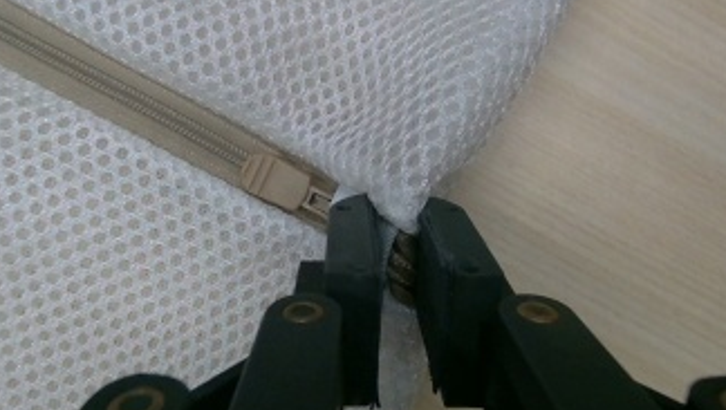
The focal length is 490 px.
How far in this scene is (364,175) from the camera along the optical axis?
0.10 metres

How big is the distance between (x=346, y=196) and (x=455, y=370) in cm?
4.4

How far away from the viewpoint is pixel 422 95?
104mm

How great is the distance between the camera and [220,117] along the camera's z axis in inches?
4.31

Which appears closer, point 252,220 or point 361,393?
point 361,393

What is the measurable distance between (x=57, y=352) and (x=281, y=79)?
75 millimetres

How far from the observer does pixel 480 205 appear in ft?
0.43

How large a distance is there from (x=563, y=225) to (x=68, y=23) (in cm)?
12.9

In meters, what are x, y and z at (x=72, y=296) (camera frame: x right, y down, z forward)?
(-0.061, 0.019, 0.100)

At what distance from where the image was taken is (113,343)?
10.1 cm

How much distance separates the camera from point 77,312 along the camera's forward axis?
0.10 meters

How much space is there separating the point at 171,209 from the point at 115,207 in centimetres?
1.2

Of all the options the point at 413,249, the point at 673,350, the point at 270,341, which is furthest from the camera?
the point at 673,350

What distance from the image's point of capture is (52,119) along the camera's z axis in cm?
10.4

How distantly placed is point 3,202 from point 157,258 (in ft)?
0.11

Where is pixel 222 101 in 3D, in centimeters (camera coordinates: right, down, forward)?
(-3.1, -2.3, 10.5)

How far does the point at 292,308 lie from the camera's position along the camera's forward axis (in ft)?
0.23

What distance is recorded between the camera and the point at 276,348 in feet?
0.20

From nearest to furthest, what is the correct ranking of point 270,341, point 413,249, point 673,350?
1. point 270,341
2. point 413,249
3. point 673,350

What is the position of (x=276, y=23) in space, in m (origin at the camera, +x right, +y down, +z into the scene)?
(-0.019, -0.040, 0.107)

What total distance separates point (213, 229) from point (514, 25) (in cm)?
7.9

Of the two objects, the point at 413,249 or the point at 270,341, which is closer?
the point at 270,341
